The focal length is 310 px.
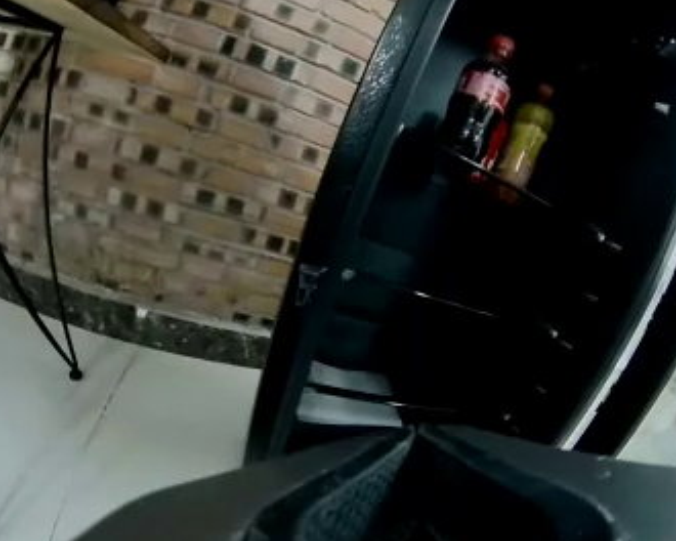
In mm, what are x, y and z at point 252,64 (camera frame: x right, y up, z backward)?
(-230, 507, -698)

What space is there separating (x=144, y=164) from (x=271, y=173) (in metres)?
0.323

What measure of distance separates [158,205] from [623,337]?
97.4cm

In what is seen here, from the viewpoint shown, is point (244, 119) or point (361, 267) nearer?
point (361, 267)

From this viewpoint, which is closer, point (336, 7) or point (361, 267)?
point (361, 267)

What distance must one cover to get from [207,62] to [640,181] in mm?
919

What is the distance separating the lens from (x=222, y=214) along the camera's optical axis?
31.14 inches

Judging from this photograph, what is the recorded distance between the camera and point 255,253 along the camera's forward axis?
0.832m

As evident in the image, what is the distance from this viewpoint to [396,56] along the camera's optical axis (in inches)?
6.90

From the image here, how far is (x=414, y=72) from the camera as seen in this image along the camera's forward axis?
0.177 m

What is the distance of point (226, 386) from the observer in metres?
0.781

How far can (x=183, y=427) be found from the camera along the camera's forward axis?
2.097ft

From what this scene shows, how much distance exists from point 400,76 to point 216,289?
2.543 feet

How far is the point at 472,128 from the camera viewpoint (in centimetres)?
30.3

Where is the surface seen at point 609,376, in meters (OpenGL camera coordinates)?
(0.353, -0.146, -0.300)

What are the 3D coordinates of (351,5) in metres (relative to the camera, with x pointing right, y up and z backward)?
(0.003, 0.705, -0.680)

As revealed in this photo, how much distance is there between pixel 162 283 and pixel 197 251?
0.133m

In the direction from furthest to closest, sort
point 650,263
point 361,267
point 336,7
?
point 336,7
point 361,267
point 650,263

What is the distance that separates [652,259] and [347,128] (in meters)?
0.387

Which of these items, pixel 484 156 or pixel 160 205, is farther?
pixel 160 205

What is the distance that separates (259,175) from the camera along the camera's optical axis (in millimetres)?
781

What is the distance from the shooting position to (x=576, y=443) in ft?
1.111

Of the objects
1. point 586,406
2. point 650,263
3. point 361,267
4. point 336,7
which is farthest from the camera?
point 336,7
